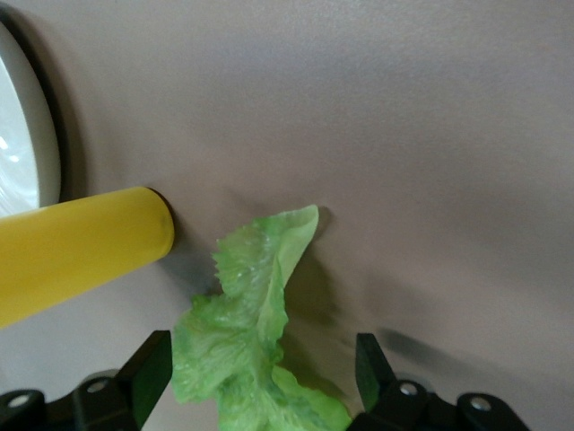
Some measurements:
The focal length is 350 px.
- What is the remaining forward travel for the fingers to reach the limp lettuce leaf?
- 0.015 m
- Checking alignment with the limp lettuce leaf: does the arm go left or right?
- Left
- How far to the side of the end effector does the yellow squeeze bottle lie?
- 0.094 m left
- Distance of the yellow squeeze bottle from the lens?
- 0.161 m
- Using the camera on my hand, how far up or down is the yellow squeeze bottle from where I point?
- 0.045 m up
